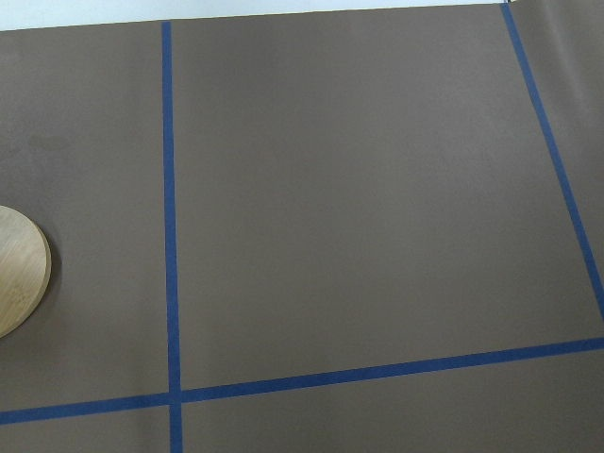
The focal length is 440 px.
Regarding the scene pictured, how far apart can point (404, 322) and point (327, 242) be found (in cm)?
10.4

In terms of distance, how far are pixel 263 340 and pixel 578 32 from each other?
1.691 feet

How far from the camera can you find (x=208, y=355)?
0.39 m

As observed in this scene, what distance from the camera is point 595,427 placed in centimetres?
38.4

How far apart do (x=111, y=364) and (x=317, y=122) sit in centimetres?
30.9

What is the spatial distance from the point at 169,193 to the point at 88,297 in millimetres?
122

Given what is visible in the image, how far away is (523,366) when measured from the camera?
1.307ft

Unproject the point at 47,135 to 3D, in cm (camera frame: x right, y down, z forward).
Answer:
(-26.3, -9.7, 45.2)

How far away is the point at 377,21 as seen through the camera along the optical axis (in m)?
0.52

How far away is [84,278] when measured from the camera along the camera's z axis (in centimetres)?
40.7

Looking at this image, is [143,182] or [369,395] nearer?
[369,395]

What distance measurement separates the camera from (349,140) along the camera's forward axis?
1.530ft

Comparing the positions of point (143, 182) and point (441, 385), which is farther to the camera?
point (143, 182)

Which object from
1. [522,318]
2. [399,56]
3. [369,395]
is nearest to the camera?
[369,395]

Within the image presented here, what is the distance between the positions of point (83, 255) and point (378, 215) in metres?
0.29

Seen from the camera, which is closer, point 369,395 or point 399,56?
point 369,395

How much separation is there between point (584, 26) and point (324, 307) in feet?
1.54

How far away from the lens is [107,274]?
1.343 ft

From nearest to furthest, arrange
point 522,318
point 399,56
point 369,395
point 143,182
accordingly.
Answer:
point 369,395
point 522,318
point 143,182
point 399,56

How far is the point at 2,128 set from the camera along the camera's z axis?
0.45 metres

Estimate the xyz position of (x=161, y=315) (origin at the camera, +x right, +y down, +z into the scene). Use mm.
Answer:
(-128, 79, 399)

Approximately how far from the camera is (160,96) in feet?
1.55

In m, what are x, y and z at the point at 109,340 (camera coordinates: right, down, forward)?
(-0.172, 0.099, 0.390)
